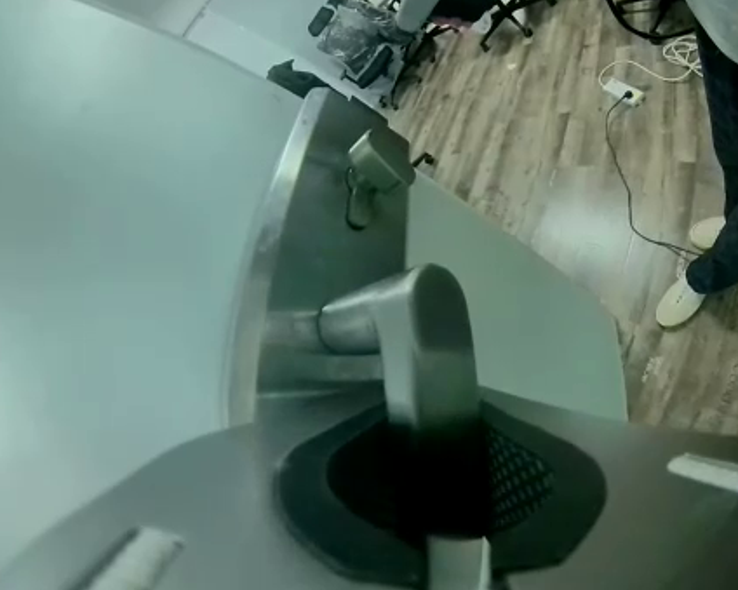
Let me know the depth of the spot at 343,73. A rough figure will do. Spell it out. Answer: two thousand one hundred sixty millimetres
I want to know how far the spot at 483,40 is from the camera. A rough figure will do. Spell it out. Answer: one thousand two hundred thirty-one millimetres
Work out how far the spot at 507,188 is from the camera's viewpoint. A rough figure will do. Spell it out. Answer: one thousand fifty-eight millimetres
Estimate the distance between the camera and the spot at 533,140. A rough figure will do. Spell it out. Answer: nine hundred fifty millimetres
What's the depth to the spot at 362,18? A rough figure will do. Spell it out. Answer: one thousand six hundred twenty-five millimetres
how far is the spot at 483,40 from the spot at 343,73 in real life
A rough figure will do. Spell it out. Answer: one thousand four hundred ninety-four millimetres
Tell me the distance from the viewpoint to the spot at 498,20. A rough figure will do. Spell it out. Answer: one thousand thirty-five millimetres
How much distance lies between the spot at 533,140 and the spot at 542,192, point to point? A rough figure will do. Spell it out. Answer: three hundred fifteen millimetres
